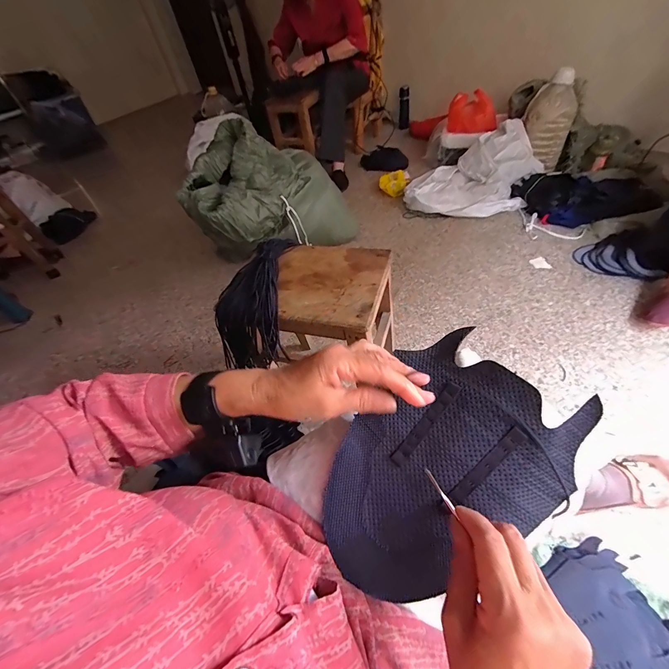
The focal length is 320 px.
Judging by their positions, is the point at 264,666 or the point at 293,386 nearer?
the point at 264,666

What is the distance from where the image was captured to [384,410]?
0.281 metres

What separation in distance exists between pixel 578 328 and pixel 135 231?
76.30 inches

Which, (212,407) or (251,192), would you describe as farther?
(251,192)

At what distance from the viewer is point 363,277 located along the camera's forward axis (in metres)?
0.641

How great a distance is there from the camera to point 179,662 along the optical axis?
0.577 ft

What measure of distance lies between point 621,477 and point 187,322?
1248 mm

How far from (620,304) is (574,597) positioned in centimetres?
85.2

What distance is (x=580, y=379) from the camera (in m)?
0.880

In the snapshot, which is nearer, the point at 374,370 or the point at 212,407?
the point at 374,370

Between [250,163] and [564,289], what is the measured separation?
113.0 centimetres

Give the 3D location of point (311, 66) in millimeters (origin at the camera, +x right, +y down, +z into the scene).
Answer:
(-104, -1230, 1491)

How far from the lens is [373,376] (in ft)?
0.894

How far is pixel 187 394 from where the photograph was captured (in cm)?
30.1

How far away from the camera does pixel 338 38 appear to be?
5.145ft

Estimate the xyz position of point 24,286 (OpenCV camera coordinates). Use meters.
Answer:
(-1.530, -0.236, 1.600)

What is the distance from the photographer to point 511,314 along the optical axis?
3.446ft

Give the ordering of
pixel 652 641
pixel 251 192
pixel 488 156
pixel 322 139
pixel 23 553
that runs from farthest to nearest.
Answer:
pixel 322 139 > pixel 488 156 > pixel 251 192 > pixel 652 641 > pixel 23 553

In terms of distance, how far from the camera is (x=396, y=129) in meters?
1.991

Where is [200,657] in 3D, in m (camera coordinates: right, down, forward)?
(-0.075, 0.181, 0.182)

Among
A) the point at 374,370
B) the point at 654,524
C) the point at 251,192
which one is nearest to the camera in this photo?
the point at 374,370

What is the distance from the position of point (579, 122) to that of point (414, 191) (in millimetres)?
741

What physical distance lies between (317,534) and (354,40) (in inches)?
80.60
